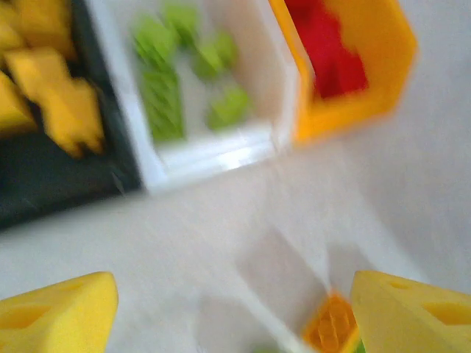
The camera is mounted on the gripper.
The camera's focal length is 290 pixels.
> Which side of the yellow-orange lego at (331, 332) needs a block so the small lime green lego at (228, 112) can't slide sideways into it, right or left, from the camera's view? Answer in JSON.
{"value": "left"}
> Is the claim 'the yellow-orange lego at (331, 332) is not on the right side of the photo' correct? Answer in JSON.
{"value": "no"}
